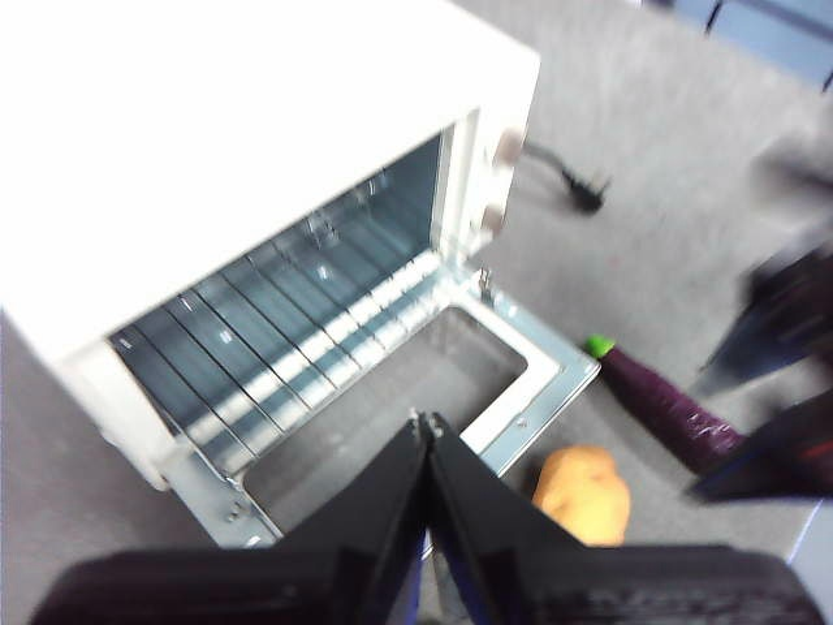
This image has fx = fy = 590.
lateral and vertical end effector move to the potato seen at (585, 491) (millimetres; positive means right and down):
[105, 180]
fingertips to the potato seen at (585, 491) along approach axis (millimetres):
225
